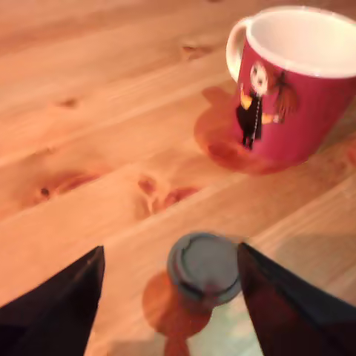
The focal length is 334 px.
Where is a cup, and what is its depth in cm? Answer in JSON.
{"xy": [302, 81], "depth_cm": 19.4}
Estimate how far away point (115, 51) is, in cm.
34.6
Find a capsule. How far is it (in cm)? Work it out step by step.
Position in the image: (206, 267)
Opposite edges: (201, 231), (205, 306)
Size in pixels = √((205 - 201)² + (306 - 231)²) = 75 px
True size ≈ 3.4 cm
Depth = focal length · true size / size in pixels = 334 · 3.4 / 75 = 15.1 cm
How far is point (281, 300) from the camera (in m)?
0.088
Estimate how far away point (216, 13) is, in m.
0.408
